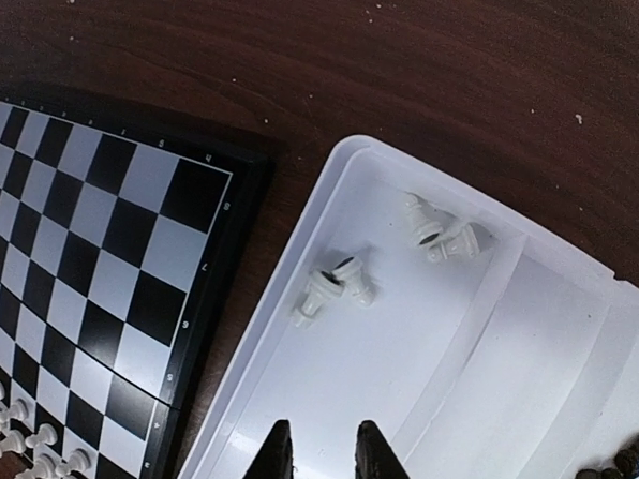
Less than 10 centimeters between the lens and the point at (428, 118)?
no
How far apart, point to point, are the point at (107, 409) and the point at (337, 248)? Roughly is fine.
roughly 17 centimeters
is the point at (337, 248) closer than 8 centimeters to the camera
no
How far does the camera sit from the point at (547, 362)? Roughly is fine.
roughly 16 centimeters
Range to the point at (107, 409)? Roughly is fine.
roughly 18 centimeters
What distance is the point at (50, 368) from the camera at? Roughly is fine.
roughly 18 centimeters
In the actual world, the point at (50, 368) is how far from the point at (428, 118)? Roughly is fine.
roughly 28 centimeters
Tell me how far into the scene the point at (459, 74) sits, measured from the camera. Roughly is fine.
roughly 18 centimeters
